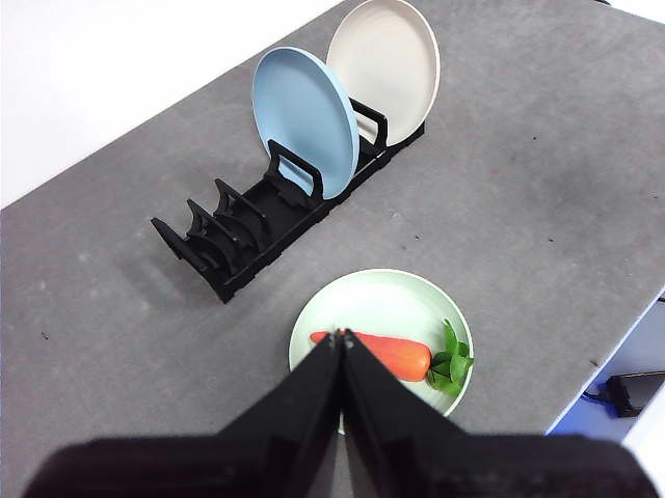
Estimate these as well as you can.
How far is the plate rack at (238, 243) from me, looking through this camera? I need it in cm.
60.5

is the blue plate at (302, 113) more distant from the lens than the surface at (216, 50)
no

depth of the green plate at (390, 305)
I need it in cm.
56.7

Tell me: the beige plate at (388, 58) or the surface at (463, 82), which is nearer the camera?
beige plate at (388, 58)

Distance of the carrot at (390, 354) from the lens? I need it in cm.
50.4

